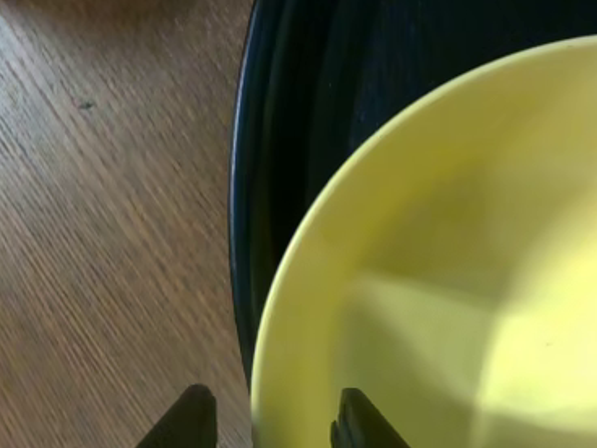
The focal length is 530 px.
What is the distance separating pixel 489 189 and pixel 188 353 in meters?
0.088

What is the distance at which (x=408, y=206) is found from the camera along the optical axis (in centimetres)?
11.1

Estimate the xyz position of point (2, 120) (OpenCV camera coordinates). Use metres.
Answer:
(-0.087, -0.030, 0.150)

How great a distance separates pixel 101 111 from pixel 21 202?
0.036 metres

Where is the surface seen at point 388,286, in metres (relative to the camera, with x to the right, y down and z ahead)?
(0.020, 0.014, 0.117)

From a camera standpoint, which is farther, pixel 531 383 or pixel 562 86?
pixel 531 383

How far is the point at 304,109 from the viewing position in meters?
0.132

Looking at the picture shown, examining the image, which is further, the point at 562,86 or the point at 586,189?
the point at 586,189

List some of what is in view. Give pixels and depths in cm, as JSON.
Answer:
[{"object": "yellow bowl", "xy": [519, 286], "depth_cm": 12.0}]

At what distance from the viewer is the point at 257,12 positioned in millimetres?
123

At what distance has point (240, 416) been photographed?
14.3cm

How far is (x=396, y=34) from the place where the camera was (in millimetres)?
137

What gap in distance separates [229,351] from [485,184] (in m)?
0.079

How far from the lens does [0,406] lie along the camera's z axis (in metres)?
0.150

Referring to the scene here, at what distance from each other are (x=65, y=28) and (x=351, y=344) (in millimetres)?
119

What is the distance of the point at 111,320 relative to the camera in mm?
146

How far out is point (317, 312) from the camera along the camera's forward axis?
105mm

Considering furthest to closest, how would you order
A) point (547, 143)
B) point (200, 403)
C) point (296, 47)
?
point (296, 47) → point (547, 143) → point (200, 403)
